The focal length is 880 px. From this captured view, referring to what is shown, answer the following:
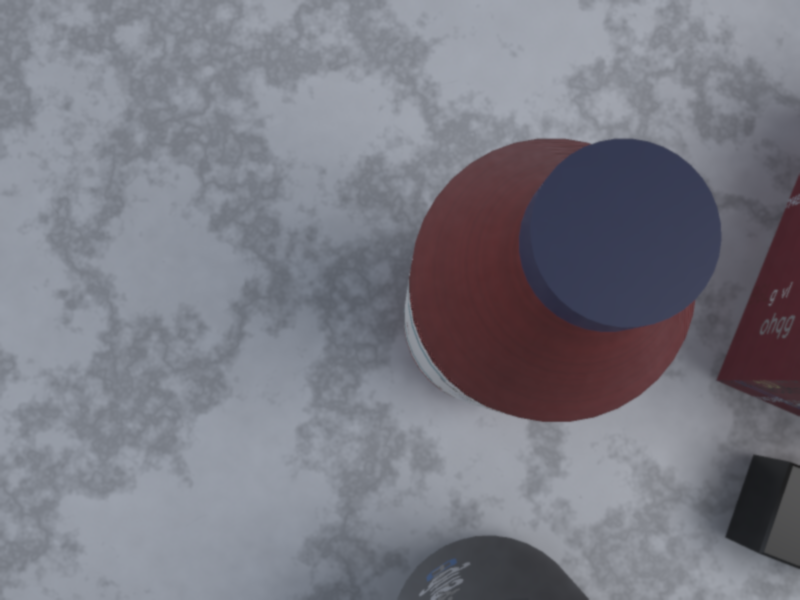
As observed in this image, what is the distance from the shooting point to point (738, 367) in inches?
12.77

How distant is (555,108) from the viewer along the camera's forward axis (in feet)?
1.153

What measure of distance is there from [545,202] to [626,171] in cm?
1.4

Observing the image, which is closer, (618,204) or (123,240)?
(618,204)

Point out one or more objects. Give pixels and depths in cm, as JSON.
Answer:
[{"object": "bottle", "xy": [579, 258], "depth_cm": 13.8}]

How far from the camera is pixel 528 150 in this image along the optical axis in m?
0.193

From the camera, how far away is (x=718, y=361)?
343mm

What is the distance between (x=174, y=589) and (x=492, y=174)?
225 millimetres

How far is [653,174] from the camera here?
0.139 metres

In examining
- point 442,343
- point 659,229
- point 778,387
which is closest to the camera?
point 659,229

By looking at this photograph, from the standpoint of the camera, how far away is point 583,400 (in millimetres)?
188

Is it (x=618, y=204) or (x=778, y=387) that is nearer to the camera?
(x=618, y=204)

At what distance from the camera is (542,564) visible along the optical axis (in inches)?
11.48

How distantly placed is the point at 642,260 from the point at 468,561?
0.591 feet

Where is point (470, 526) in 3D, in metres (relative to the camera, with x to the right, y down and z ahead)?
(0.027, 0.086, 0.336)

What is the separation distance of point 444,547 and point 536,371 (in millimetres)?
170

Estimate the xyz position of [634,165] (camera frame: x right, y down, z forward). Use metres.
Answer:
(0.037, -0.021, 0.139)

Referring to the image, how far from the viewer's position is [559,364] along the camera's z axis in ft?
0.569
